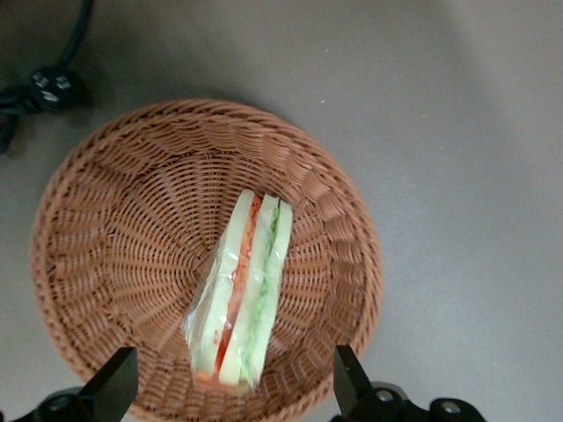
The point at x=214, y=275 is how far from the camera?
262 mm

need distance the basket located at x=115, y=220 to the sandwich located at x=241, y=289
140 mm

Can you tell me whether the basket located at x=115, y=220 or the sandwich located at x=241, y=289 is closer to the camera?
the sandwich

What's the range from the camera to the point at x=507, y=304?
332 mm

Check: the point at x=143, y=290 nearer than 500 mm to camera? (yes/no)
yes

Can you tell how far the point at x=79, y=297 is from the camera?
293 mm

Give the depth of the point at x=17, y=65 relative to the camera.
297 mm

Roughly how far is the point at x=17, y=65 from the point at x=508, y=265 in the actual scene?
484 mm

